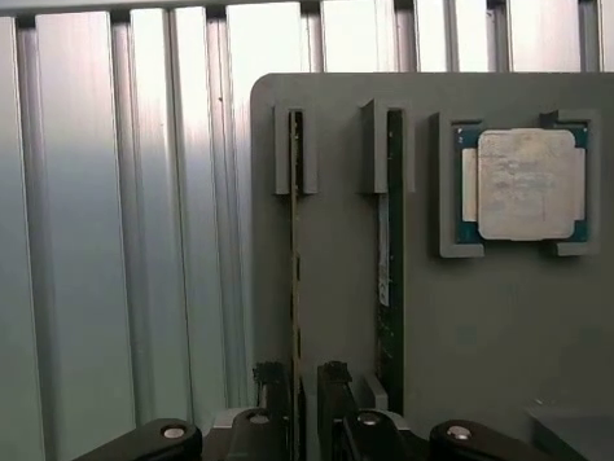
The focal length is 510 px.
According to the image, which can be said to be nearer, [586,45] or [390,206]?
[390,206]

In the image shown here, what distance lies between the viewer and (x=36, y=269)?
0.20 m

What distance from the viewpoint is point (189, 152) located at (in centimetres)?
20.9

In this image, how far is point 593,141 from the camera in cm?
20.4

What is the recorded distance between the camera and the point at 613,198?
0.22 m

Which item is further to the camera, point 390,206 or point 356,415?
point 390,206

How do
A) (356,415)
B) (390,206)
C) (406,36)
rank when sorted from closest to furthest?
(356,415) < (390,206) < (406,36)

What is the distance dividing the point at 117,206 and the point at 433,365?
0.15 meters

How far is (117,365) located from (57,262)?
50 mm

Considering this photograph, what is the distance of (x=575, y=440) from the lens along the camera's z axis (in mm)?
203

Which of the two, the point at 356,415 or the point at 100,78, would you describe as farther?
the point at 100,78

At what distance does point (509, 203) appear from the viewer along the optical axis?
20.1 centimetres

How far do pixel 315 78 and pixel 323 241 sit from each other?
0.07 meters

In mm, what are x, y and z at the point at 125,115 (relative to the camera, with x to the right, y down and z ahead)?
(-76, -48, 207)

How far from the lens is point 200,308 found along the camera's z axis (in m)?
0.21

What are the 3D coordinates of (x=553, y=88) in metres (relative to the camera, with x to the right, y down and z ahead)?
(0.102, -0.059, 0.215)

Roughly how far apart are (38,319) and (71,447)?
0.184 ft

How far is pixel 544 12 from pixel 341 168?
0.11m

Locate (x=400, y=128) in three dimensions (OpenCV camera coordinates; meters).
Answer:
(0.033, -0.036, 0.182)

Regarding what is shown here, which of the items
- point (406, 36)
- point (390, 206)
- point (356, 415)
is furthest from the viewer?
point (406, 36)

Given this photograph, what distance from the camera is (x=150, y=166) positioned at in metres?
0.21

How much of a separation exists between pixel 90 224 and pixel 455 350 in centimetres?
16.0

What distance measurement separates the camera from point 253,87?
8.06 inches
